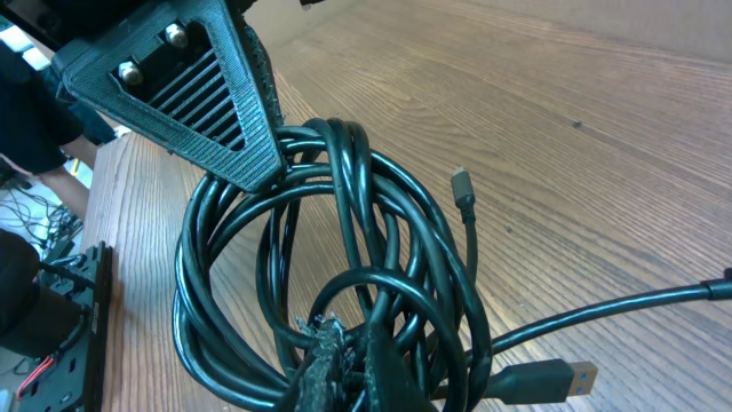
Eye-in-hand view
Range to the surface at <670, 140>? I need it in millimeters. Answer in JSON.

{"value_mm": 360}

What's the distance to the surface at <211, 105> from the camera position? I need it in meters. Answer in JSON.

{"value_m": 0.133}

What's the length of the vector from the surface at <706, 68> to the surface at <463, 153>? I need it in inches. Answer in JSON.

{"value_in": 11.0}

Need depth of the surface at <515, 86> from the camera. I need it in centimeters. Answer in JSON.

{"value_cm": 49.3}

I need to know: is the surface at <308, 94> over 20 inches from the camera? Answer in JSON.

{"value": true}

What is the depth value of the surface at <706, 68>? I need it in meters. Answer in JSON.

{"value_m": 0.410}

